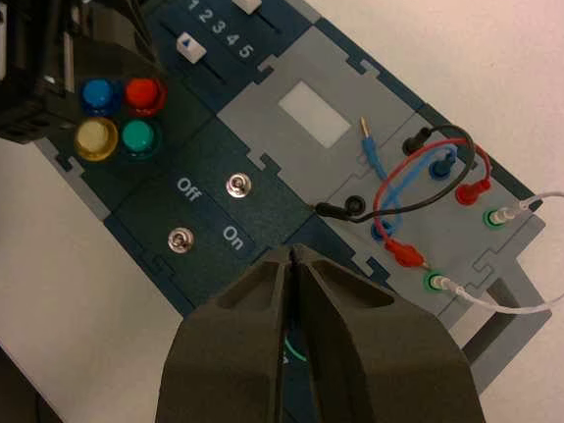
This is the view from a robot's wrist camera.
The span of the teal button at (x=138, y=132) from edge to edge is 23 millimeters.
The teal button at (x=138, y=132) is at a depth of 288 millimeters.
